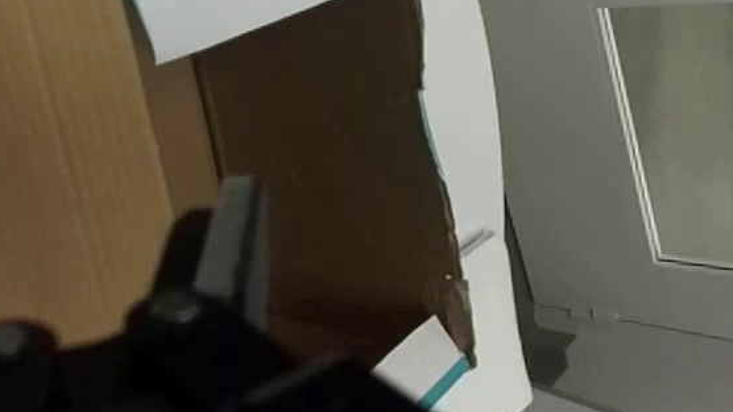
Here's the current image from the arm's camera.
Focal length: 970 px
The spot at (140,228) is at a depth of 30.9 cm.
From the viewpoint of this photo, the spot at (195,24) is 31.7 cm away.
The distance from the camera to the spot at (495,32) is 188.8 cm.
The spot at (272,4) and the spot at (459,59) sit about 39.1 cm from each other.
